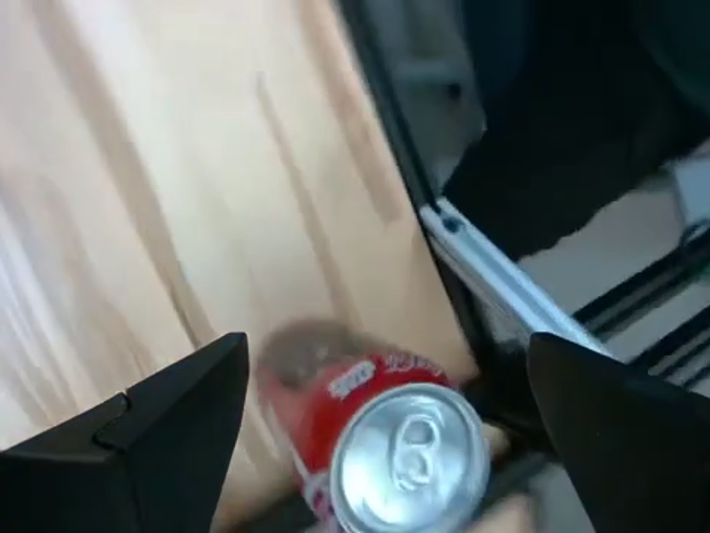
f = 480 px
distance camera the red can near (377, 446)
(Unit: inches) 6.6 inches
